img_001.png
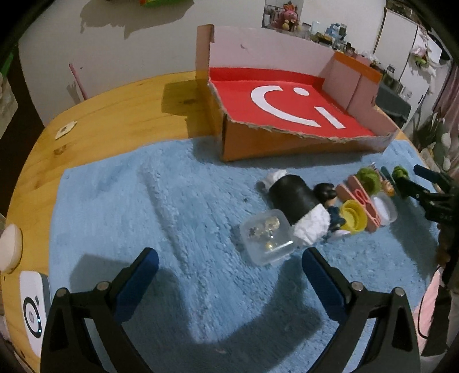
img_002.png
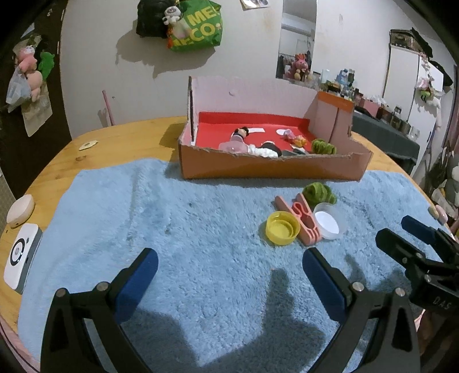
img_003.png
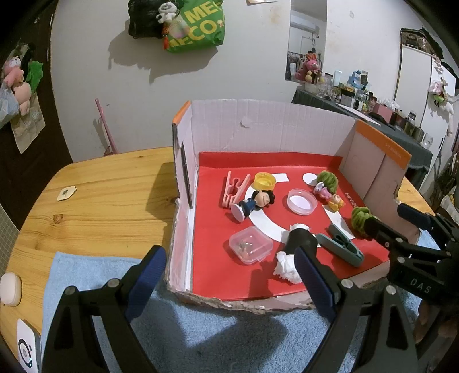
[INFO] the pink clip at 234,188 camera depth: 21.8 cm.
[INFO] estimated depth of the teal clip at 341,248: 14.2 cm.
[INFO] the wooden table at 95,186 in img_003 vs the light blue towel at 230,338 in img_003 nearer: The light blue towel.
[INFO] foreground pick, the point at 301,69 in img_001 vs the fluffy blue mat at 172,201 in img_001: The fluffy blue mat at 172,201 in img_001.
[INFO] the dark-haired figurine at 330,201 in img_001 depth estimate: 12.4 cm.
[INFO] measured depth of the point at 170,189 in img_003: 23.0 cm.
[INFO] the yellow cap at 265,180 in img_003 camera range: 21.8 cm.
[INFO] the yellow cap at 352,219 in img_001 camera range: 12.2 cm.
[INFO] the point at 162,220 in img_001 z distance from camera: 13.2 cm.
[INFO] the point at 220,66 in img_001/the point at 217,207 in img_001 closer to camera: The point at 217,207 in img_001.
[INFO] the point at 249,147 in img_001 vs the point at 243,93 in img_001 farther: The point at 243,93 in img_001.
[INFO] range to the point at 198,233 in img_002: 14.3 cm.
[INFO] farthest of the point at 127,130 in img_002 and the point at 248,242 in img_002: The point at 127,130 in img_002.
